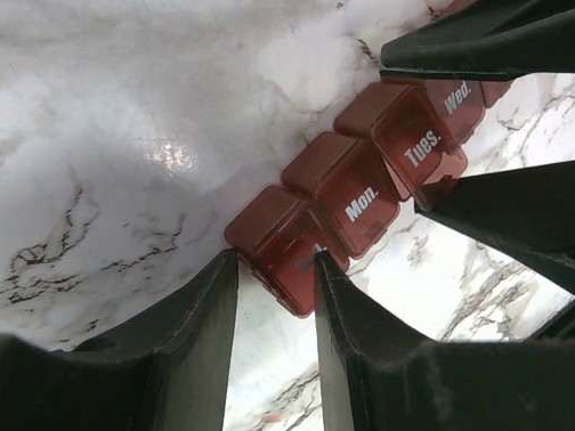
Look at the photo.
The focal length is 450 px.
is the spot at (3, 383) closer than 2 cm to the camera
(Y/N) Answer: N
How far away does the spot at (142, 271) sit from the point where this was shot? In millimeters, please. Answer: Roughly 140 mm
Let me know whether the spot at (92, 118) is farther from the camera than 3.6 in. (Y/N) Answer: Y
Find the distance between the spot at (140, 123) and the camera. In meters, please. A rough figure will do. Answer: Roughly 0.12 m
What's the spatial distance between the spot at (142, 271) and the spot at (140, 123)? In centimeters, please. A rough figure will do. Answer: Roughly 5 cm
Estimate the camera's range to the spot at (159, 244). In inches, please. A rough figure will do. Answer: Roughly 6 in
